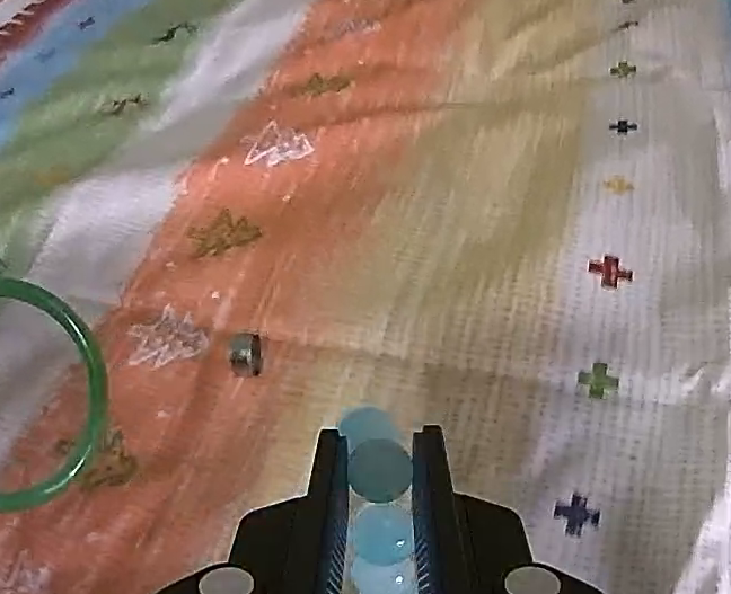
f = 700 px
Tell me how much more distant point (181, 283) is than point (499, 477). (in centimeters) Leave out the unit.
9.1
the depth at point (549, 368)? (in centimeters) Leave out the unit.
26.9
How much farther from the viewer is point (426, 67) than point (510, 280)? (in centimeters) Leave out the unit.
12.8
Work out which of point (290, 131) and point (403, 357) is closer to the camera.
point (403, 357)
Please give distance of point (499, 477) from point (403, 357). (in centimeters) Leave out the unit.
6.6
